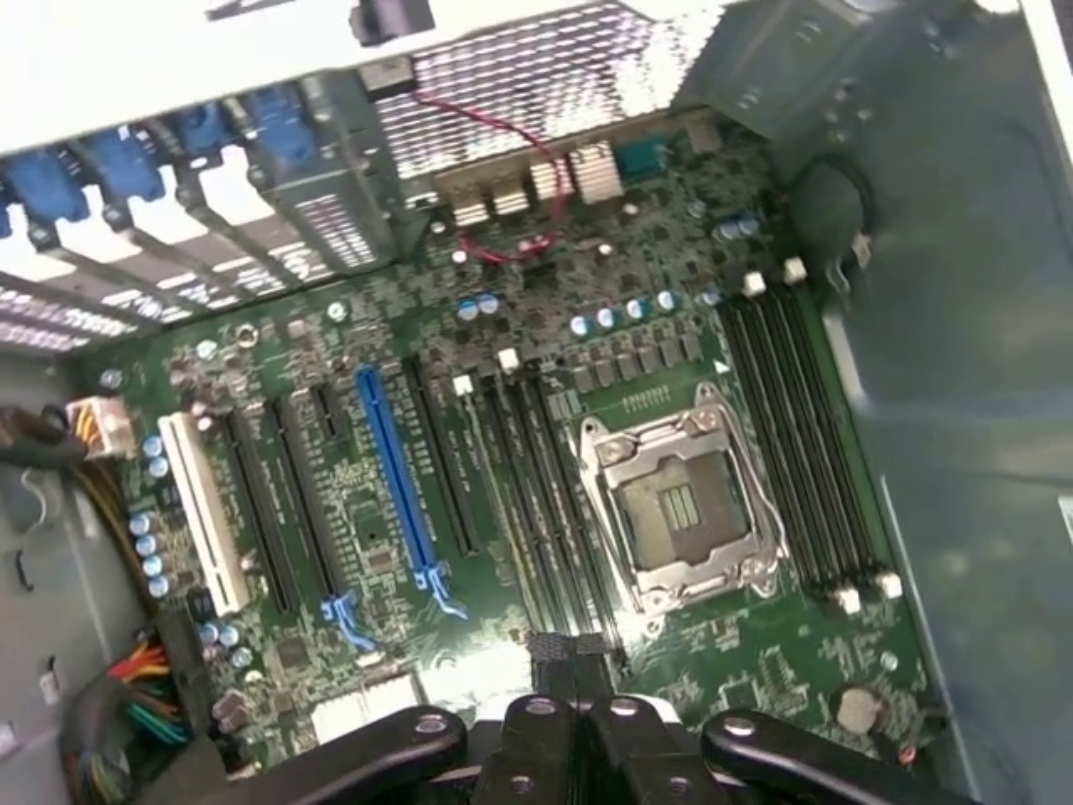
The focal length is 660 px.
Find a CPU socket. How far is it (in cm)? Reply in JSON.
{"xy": [673, 482], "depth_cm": 30.0}
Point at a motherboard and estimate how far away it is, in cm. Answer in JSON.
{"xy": [441, 457], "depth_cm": 28.6}
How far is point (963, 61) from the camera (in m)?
0.193
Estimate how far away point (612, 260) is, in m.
0.303
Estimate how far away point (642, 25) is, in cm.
19.8
